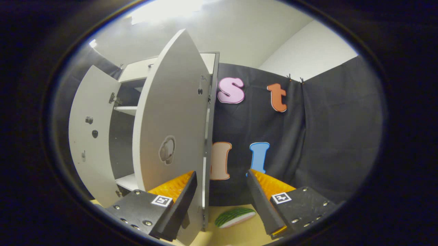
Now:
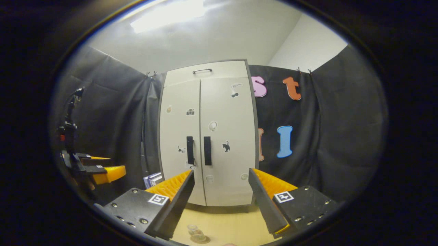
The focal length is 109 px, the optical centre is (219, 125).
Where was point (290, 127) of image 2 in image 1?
[267, 144]
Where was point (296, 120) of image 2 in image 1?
[275, 136]
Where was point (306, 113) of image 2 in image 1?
[289, 129]
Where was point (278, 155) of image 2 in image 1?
[247, 175]
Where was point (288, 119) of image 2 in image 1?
[266, 134]
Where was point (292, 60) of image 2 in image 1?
[285, 67]
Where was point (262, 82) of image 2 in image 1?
[240, 86]
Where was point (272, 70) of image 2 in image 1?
[257, 73]
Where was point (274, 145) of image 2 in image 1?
[244, 164]
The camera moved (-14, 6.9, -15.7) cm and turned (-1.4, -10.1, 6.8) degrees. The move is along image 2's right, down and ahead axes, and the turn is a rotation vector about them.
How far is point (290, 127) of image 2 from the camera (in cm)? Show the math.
Match in image 1: (267, 144)
Lens distortion: too large to triangulate
Estimated depth ≈ 81.4 cm
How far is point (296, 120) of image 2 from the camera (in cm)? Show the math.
Match in image 1: (275, 136)
Lens distortion: too large to triangulate
Estimated depth ≈ 81.2 cm
